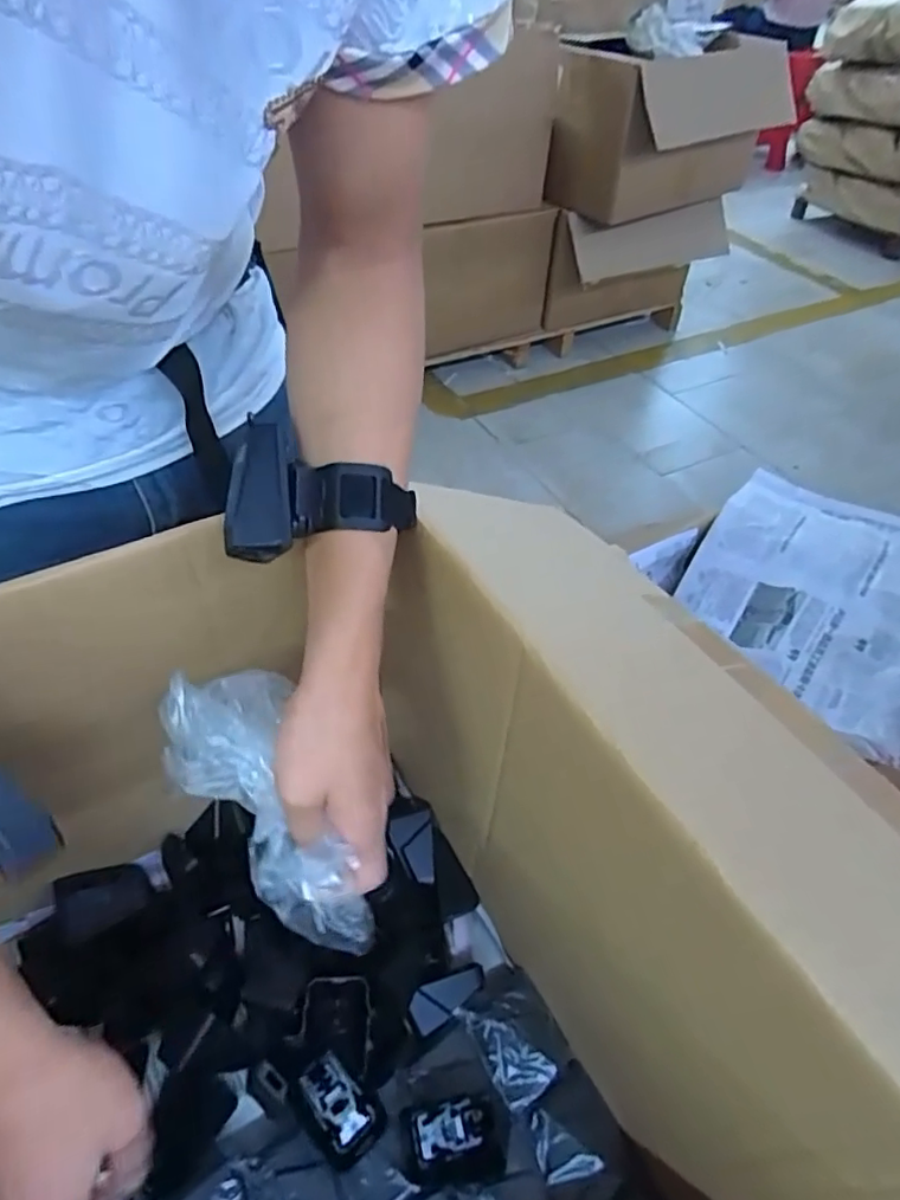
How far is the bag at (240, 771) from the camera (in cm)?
36.1
